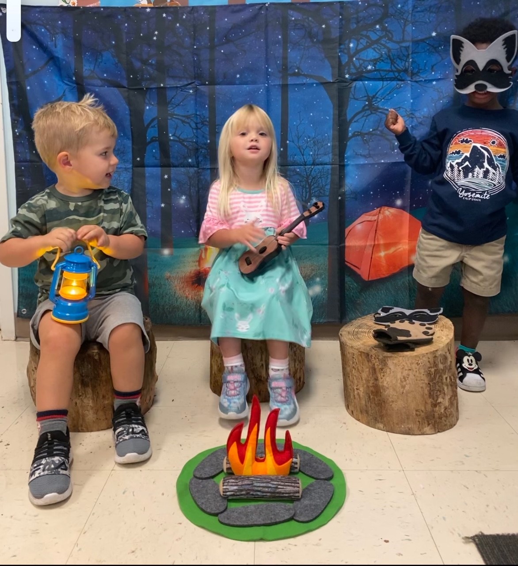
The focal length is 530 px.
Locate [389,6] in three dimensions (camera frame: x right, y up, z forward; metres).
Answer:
(0.55, 1.17, 2.25)

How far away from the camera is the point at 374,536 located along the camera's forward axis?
1267mm

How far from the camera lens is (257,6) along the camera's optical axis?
89.1 inches

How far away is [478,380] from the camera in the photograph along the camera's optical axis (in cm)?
208

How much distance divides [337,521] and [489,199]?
141 cm

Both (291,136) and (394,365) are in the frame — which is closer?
(394,365)

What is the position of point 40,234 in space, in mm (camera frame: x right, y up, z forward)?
(-706, 158, 1708)

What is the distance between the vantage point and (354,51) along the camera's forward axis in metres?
2.29

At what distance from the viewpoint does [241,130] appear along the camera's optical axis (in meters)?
1.91

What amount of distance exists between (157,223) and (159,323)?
0.49m

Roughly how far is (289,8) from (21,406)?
1940mm

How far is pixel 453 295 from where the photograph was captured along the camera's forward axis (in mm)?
2551

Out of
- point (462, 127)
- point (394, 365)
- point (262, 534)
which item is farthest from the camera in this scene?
point (462, 127)

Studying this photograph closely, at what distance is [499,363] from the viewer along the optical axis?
2.33 meters

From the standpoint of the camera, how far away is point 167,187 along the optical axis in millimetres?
2436

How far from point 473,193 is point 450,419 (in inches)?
35.9

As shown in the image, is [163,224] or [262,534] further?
[163,224]

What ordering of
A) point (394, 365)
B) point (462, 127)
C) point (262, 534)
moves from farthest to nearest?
point (462, 127) > point (394, 365) > point (262, 534)

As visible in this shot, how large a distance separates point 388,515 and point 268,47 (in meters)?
1.90

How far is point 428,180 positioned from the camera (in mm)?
2398

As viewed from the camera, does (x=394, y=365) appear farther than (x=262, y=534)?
Yes

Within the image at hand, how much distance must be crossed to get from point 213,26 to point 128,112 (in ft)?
1.73

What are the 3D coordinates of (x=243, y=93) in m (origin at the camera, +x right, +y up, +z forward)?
(-0.07, 0.84, 2.34)
